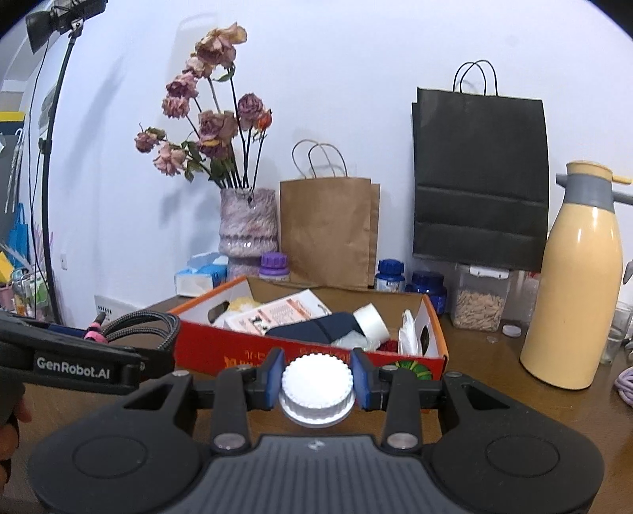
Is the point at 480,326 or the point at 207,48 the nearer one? The point at 207,48.
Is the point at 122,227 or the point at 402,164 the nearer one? The point at 402,164.
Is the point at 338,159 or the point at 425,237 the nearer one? The point at 425,237.
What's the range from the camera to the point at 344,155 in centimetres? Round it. 61 centimetres.
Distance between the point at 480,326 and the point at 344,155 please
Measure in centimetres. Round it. 46 centimetres.
